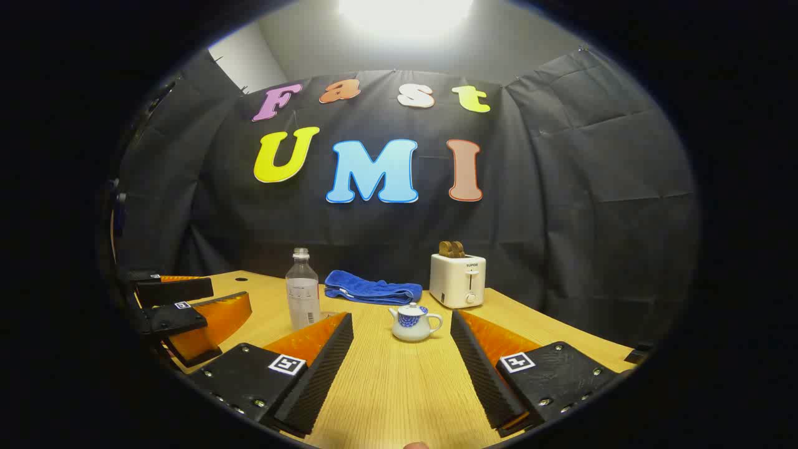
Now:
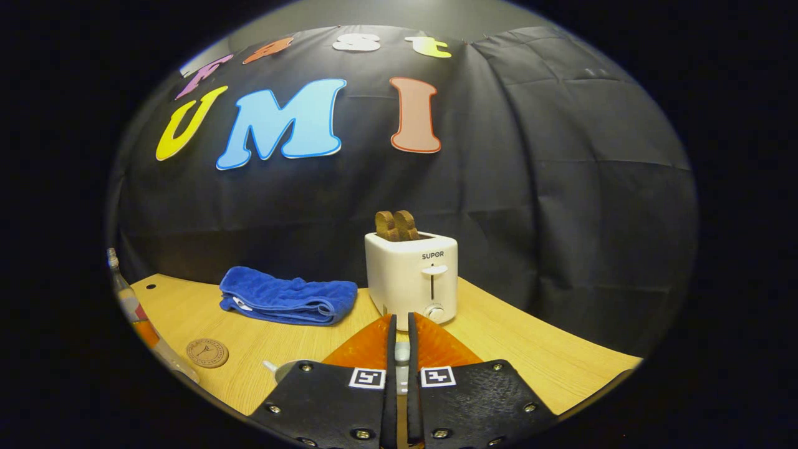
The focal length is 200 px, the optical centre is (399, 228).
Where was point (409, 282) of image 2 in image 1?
[459, 279]
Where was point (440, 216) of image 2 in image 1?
[480, 246]
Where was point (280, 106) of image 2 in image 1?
[372, 159]
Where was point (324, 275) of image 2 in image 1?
[400, 280]
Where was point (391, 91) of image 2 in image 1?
[447, 152]
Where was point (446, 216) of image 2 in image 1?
[484, 245]
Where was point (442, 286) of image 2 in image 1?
[476, 283]
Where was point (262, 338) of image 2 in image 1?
[365, 310]
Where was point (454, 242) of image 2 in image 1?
[484, 259]
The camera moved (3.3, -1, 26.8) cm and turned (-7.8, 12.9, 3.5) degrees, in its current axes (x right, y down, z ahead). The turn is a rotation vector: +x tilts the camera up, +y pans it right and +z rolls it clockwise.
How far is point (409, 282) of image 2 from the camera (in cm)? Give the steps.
Match in image 1: (459, 279)
Lens distortion: too large to triangulate
Depth ≈ 27.2 cm
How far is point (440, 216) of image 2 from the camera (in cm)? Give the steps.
Match in image 1: (480, 246)
Lens distortion: small
Without the rotation = (480, 246) rotated by (7.8, -12.9, -3.5) degrees = (431, 215)
Shift in x = 431 − 440 = -9 px, too small to triangulate
Depth ≈ 54.4 cm
